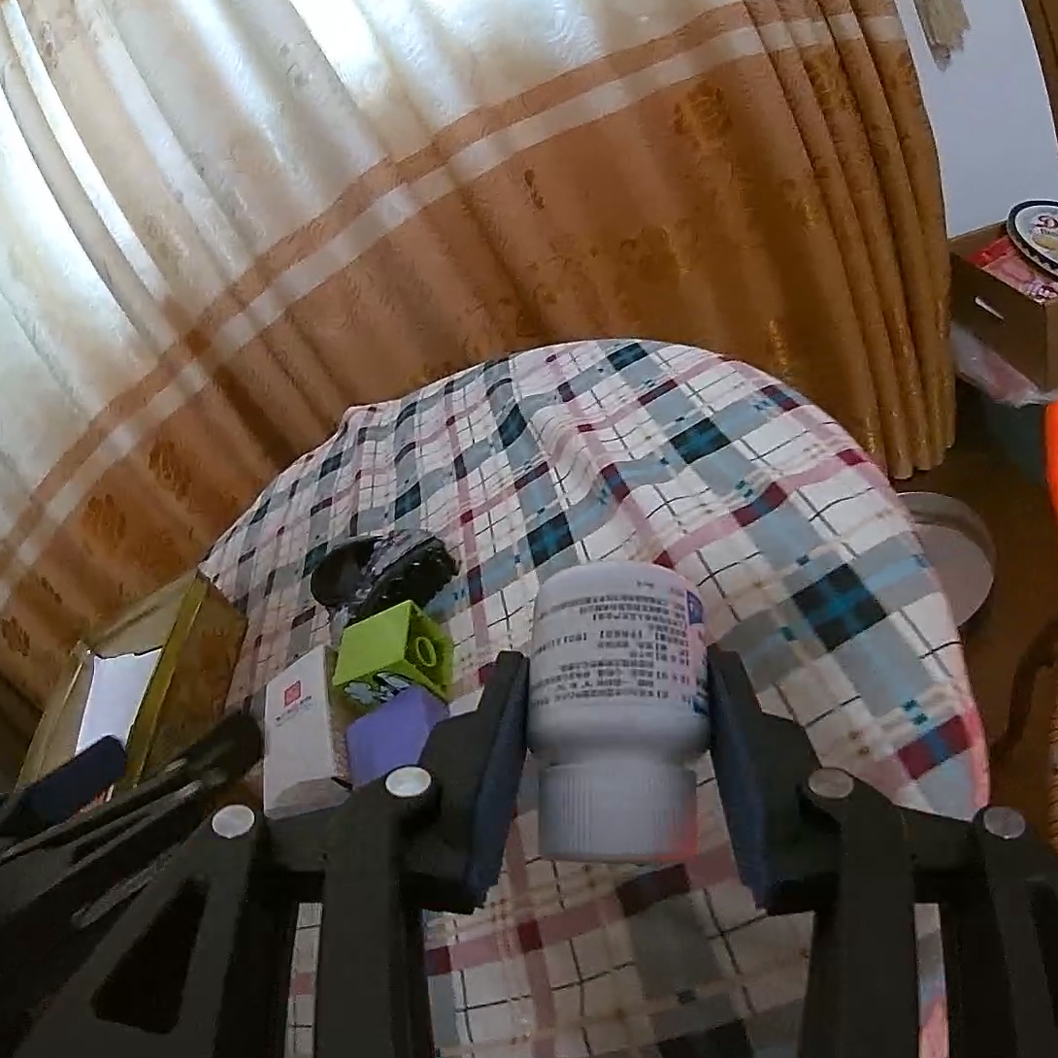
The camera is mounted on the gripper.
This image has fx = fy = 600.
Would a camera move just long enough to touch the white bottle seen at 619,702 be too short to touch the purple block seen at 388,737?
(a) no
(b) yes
(b)
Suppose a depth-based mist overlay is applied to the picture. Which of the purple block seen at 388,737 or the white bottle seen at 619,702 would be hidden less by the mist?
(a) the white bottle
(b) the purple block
(a)
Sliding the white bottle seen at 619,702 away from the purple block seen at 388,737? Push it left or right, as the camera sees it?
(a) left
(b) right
(b)
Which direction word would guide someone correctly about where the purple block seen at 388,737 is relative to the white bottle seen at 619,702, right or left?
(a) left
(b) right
(a)
